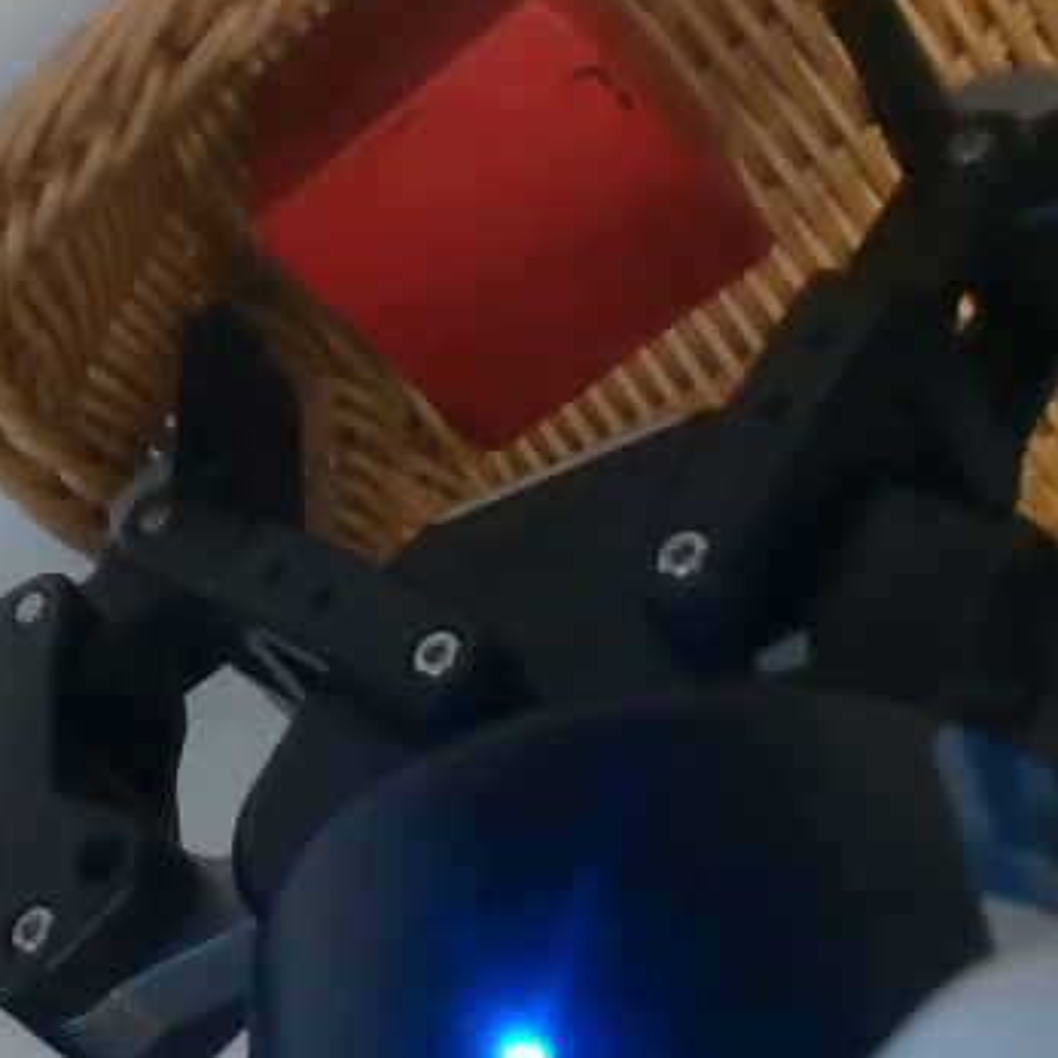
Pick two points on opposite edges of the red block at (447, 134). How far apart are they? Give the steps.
True size ≈ 6.5 cm
Edges: (345, 3), (623, 362)
Size in pixels = √((623 − 345)² + (362 − 3)²) = 454 px
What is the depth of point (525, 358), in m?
0.247
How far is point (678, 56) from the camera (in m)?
0.281
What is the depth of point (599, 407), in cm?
31.9
